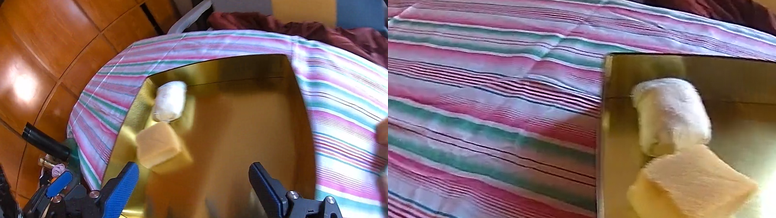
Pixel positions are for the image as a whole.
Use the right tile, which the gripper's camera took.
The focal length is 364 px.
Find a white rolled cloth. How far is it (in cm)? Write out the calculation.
Location: (674, 115)
Edge pixels: (637, 122), (703, 105)
Apparent size = √((703 - 637)² + (122 - 105)²) = 68 px
Physical size ≈ 5.6 cm
Distance = focal length × physical size / apparent size = 364 × 5.6 / 68 = 30.0 cm
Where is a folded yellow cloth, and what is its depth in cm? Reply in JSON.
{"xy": [689, 198], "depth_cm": 22.2}
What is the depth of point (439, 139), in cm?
29.7
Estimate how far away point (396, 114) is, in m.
0.32
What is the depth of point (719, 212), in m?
0.23
